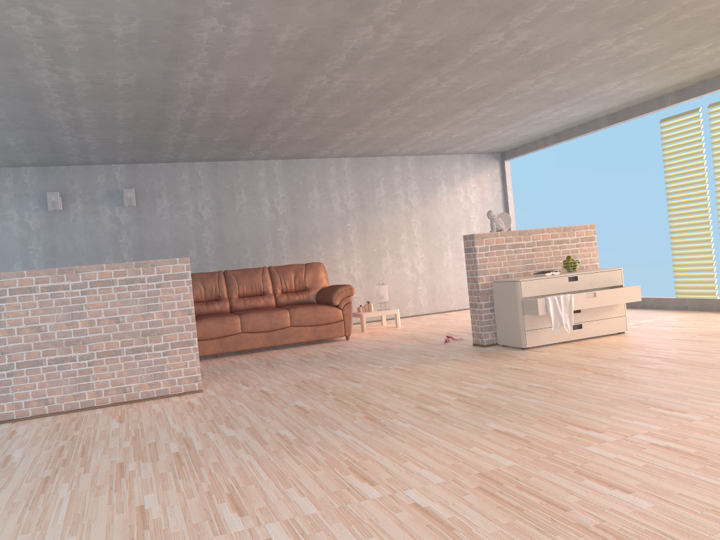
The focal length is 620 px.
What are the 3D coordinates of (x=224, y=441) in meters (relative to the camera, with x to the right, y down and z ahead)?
(-0.72, 0.92, 3.32)

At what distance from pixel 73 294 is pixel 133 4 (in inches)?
83.5

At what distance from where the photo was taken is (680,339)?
5195 mm

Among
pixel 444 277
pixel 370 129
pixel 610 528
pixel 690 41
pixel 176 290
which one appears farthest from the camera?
pixel 444 277

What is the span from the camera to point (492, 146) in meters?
9.48

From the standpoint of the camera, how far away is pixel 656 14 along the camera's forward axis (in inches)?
178

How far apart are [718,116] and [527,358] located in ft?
12.2

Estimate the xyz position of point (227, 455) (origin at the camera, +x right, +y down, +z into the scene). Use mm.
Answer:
(-652, 912, 3068)

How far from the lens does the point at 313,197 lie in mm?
9047

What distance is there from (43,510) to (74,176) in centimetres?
626

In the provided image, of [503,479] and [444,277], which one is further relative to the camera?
[444,277]

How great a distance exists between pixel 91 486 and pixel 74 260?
5.75 meters

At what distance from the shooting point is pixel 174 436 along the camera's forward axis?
11.6ft

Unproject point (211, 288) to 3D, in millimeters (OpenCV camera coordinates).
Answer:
(-1775, 223, 7477)

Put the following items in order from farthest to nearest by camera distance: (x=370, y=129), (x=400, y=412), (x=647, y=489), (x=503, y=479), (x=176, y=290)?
(x=370, y=129), (x=176, y=290), (x=400, y=412), (x=503, y=479), (x=647, y=489)

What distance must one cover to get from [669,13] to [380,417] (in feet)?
11.7

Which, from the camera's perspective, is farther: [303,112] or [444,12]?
[303,112]

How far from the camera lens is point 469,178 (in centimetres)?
998

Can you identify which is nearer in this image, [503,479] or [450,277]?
[503,479]

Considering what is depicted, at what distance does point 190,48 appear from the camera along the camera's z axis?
4316 millimetres

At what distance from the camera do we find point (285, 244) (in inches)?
349

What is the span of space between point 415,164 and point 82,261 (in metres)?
4.95

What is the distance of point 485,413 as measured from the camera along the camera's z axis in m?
3.39
